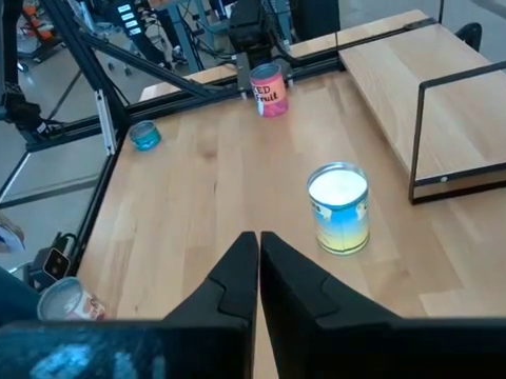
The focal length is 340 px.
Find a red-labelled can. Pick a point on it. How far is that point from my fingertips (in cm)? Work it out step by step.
Where the fingertips would meet: pixel (263, 244), depth ≈ 10.9 cm
Red-labelled can: pixel (269, 90), depth ≈ 65.7 cm
Forward = object depth − fingertip depth = 65.7 − 10.9 = 54.8 cm
Right of the fingertips ≈ 6.5 cm
Down from the fingertips ≈ -20.4 cm
Total distance = √(forward² + right² + down²) = √(54.8² + 6.5² + (-20.4)²) = 58.8 cm
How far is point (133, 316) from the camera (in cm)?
45.8
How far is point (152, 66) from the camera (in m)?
0.756
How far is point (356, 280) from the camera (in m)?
0.403
